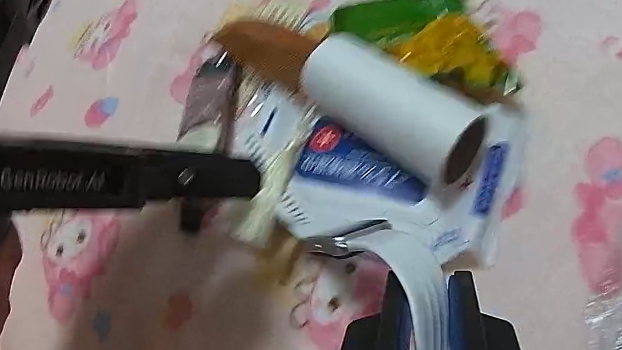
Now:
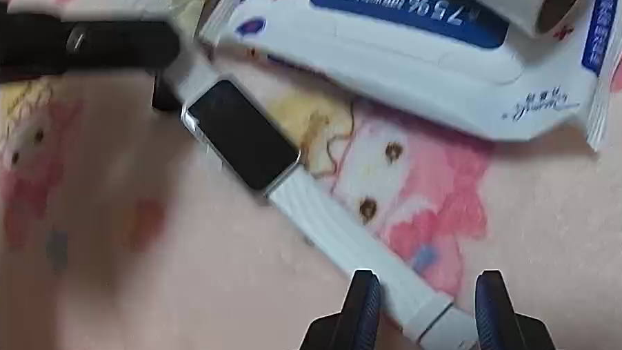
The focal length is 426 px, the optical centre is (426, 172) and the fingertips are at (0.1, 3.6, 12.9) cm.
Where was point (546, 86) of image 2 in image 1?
[452, 227]
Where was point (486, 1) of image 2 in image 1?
[409, 170]
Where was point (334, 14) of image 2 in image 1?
[308, 184]
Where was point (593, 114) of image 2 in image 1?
[486, 241]
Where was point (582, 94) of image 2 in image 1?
[472, 233]
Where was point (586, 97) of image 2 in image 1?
[476, 234]
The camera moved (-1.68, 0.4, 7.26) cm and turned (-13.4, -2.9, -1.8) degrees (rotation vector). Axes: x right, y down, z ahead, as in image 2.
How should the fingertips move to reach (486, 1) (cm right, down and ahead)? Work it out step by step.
Same point in image 1: (409, 170)
Lens distortion: too large to triangulate
Estimated depth ≈ 13.1 cm
Right of the camera ≈ 2.0 cm
Down from the camera ≈ -5.6 cm
Offset = (right, down, depth) - fingertips = (2.0, -5.6, 13.1) - (0.1, 3.6, 12.9) = (1.9, -9.2, 0.2) cm
Between the fingers? no
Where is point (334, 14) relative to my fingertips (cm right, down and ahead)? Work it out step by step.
Same point in image 1: (308, 184)
Lens distortion: too large to triangulate
Estimated depth ≈ 14.6 cm
Right of the camera ≈ -3.4 cm
Down from the camera ≈ -5.8 cm
Offset = (right, down, depth) - fingertips = (-3.4, -5.8, 14.6) - (0.1, 3.6, 12.9) = (-3.5, -9.4, 1.7) cm
Between the fingers? no
